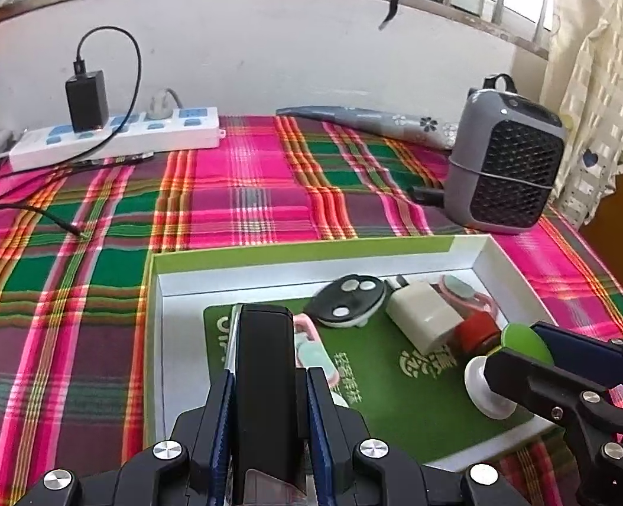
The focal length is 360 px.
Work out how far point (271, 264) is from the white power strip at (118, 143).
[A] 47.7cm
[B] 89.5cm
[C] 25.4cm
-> [C] 25.4cm
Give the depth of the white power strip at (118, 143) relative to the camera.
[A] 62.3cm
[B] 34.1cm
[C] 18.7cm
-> [B] 34.1cm
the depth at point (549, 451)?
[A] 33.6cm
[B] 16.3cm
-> [B] 16.3cm
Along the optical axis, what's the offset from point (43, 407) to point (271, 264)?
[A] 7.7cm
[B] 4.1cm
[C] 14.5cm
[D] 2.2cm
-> [A] 7.7cm
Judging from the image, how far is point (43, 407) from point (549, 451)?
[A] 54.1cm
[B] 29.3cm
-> [B] 29.3cm
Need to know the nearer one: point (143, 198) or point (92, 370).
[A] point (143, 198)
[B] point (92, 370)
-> [B] point (92, 370)
